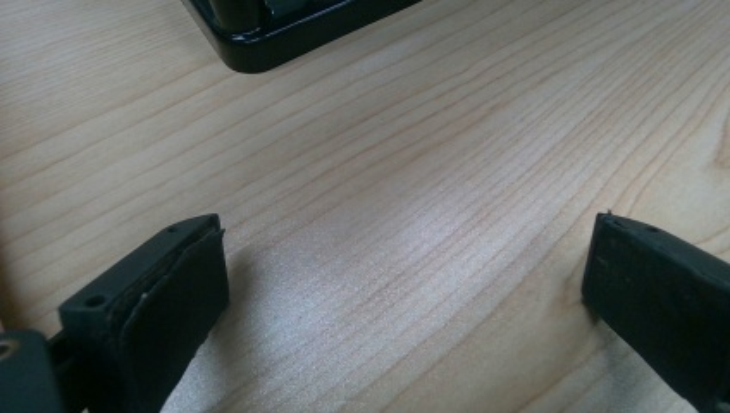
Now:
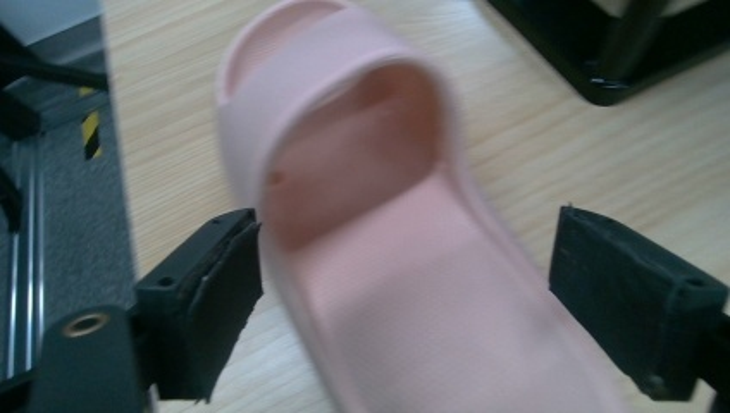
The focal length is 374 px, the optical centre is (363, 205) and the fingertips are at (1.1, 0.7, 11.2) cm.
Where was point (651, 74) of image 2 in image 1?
[307, 20]
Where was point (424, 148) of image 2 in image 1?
out of view
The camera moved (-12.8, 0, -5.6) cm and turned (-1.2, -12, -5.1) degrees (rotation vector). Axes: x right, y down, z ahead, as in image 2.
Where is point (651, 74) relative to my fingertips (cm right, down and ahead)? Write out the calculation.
Match in image 1: (307, 20)
Lens distortion: small
With the camera's turn undone = (307, 20) rotated by (1.2, 12, 5.1) degrees = (403, 10)
Parallax in x = 403 − 651 = -248 px
Pixels from centre = 403 − 363 = 40 px
Depth = (focal length × move right − pixels from centre × move ahead) / parallax = (374 × (-12.8) − 40 × (-5.6)) / (-248) = (-4787.2 − (-224)) / (-248) = -4563.2 / (-248) = 18.4 cm
Right of the camera ≈ 14.4 cm
Down from the camera ≈ -6.5 cm
From the fingertips = (right, down, depth) − fingertips = (14.4, -6.5, 18.4) − (1.1, 0.7, 11.2) = (13.3, -7.2, 7.2) cm
Between the fingers? no
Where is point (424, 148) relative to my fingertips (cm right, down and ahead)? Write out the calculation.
Match in image 1: out of view, so can't triangulate
Estimated depth ≈ 18.5 cm
Right of the camera = (x − centre x) × depth / focal length = (424 − 363) × 18.5 / 374 = 3.0 cm
Down from the camera = (y − centre y) × depth / focal length = (148 − 205) × 18.5 / 374 = -2.8 cm
From the fingertips = (right, down, depth) − fingertips = (3.0, -2.8, 18.5) − (1.1, 0.7, 11.2) = (1.9, -3.5, 7.3) cm
Between the fingers? no
